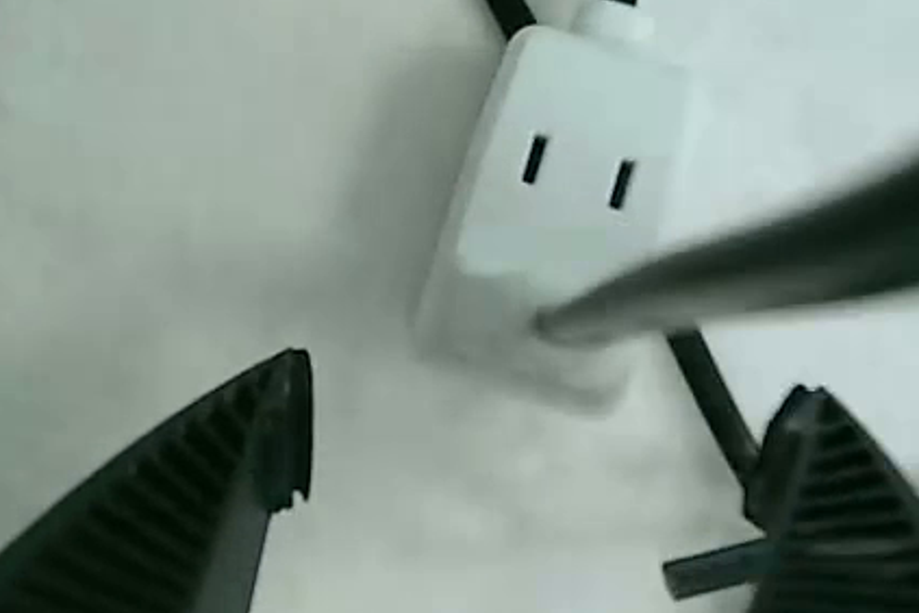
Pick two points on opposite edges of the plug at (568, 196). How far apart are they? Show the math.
Real span ≈ 2.8 cm
Edges: (465, 163), (660, 225)
Span in the image = √((660 − 465)² + (225 − 163)²) = 205 px
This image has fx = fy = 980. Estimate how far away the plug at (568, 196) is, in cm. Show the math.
Depth = focal length × real span / span in the image = 980 × 2.8 / 205 = 13.4 cm
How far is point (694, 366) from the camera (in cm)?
15.1
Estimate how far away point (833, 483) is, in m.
0.103
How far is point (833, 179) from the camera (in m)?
0.156
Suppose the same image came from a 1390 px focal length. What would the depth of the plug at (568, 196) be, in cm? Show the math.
Depth = focal length × real span / span in the image = 1390 × 2.8 / 205 = 19.0 cm
